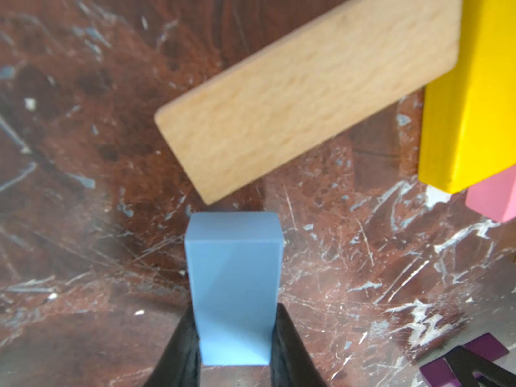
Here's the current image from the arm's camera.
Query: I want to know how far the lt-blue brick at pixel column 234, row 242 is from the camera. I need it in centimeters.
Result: ~6.3 cm.
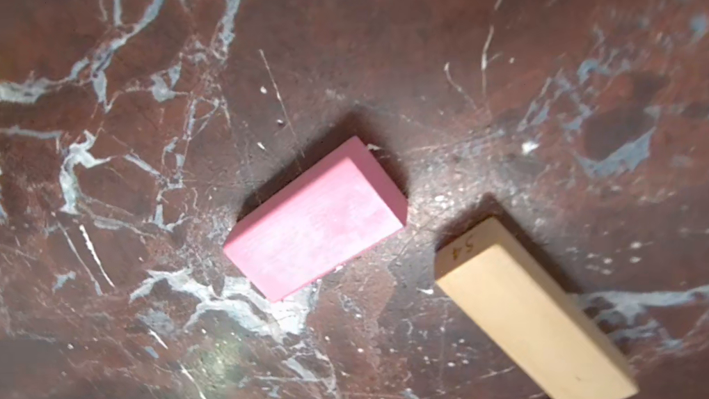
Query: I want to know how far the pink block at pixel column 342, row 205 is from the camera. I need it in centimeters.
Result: ~15.1 cm.
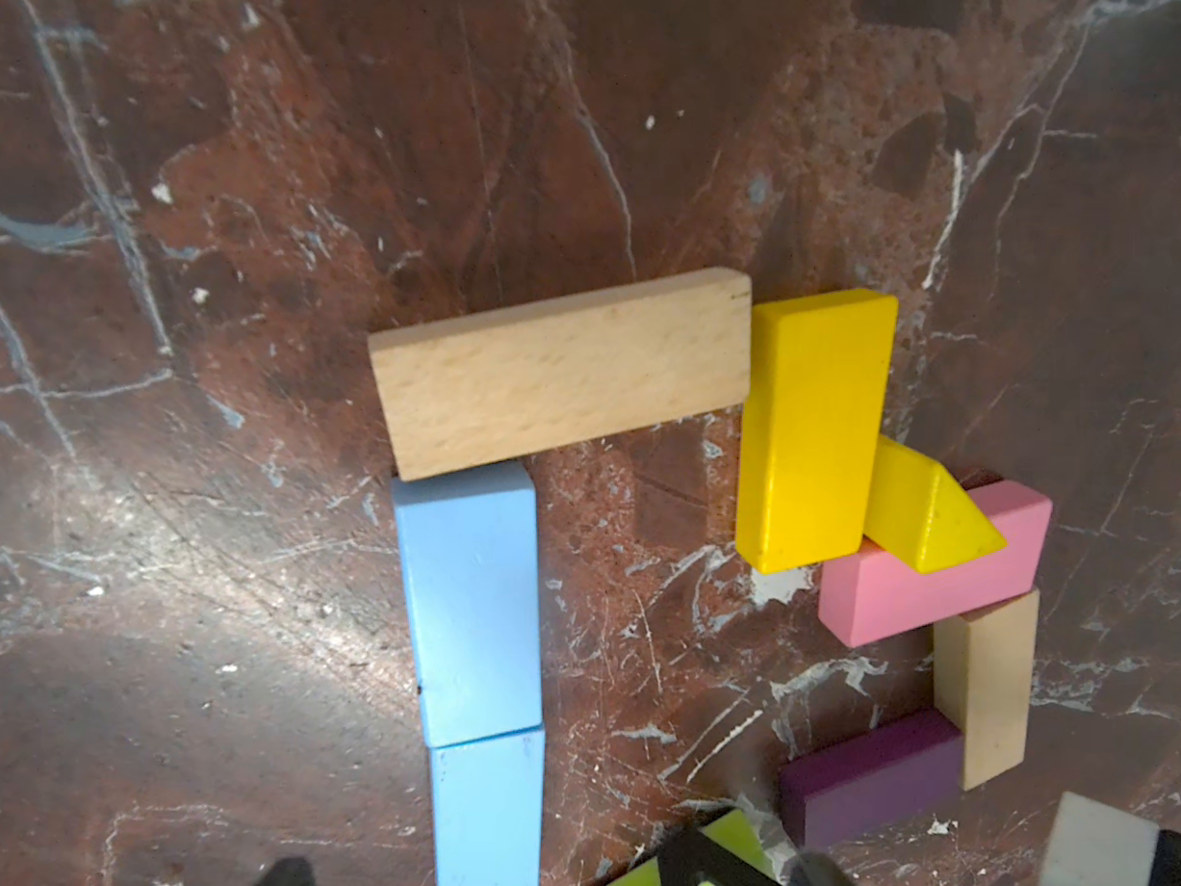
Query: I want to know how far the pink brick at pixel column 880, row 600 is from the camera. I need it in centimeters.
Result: ~17.6 cm.
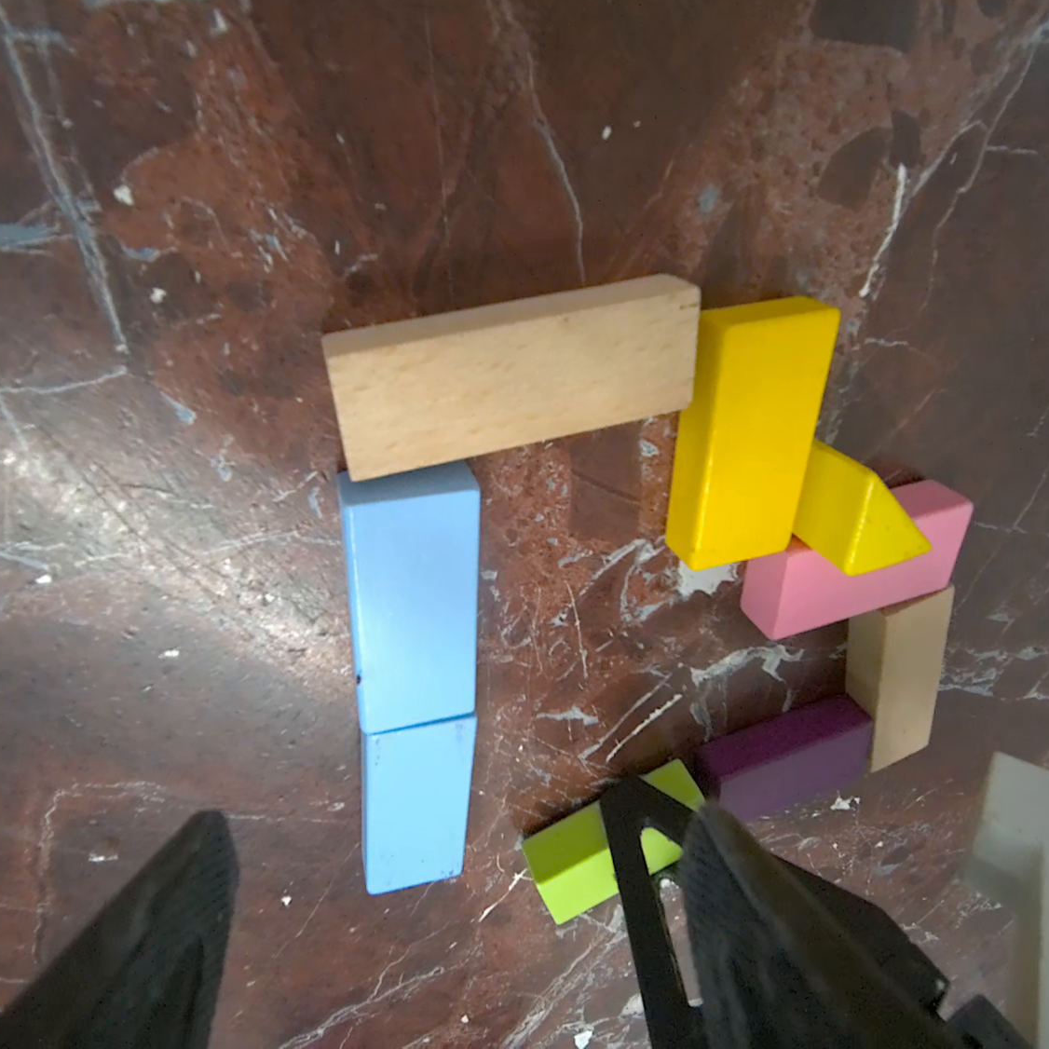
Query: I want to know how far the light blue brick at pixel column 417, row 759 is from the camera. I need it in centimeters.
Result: ~16.3 cm.
